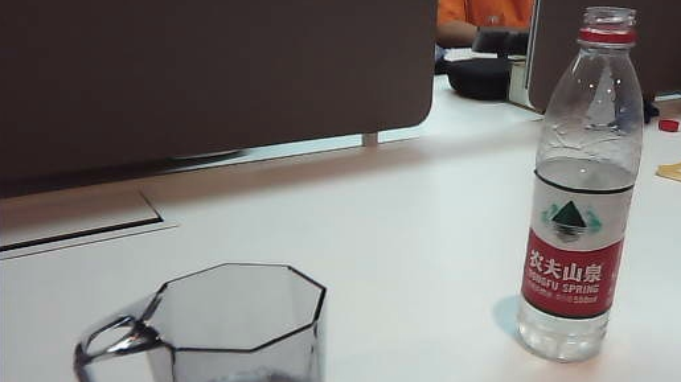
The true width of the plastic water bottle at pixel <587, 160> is 59 millimetres.
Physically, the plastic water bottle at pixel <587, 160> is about 227 millimetres in length.
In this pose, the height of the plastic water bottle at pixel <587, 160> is 219 millimetres.
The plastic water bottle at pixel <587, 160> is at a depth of 358 millimetres.
